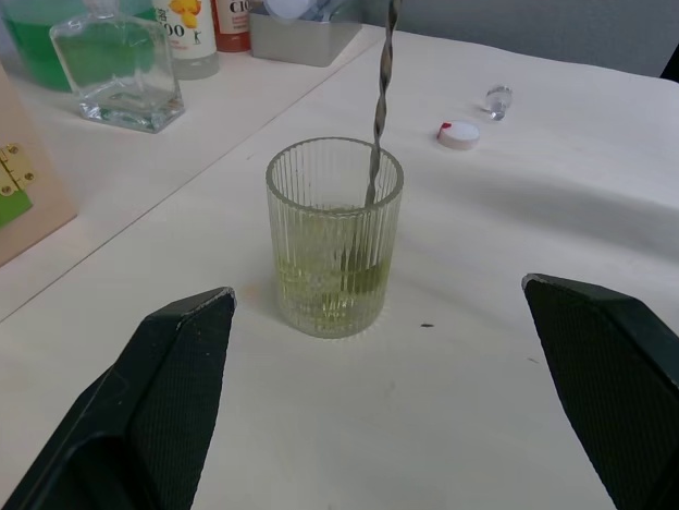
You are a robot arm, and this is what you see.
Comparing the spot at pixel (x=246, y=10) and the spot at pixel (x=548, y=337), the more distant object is the spot at pixel (x=246, y=10).
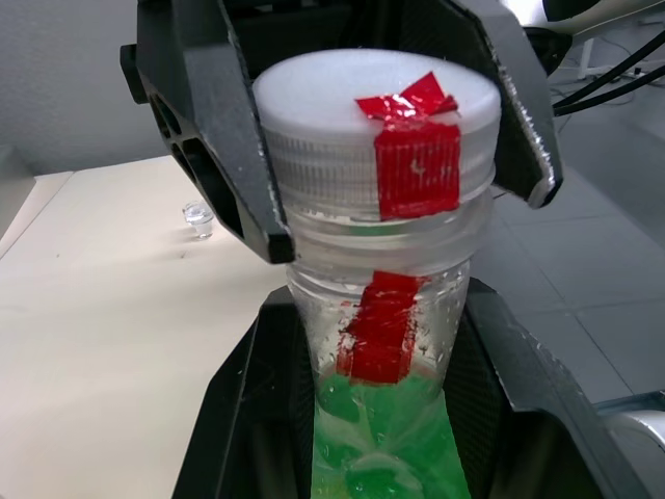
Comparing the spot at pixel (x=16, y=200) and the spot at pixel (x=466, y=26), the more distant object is the spot at pixel (x=16, y=200).
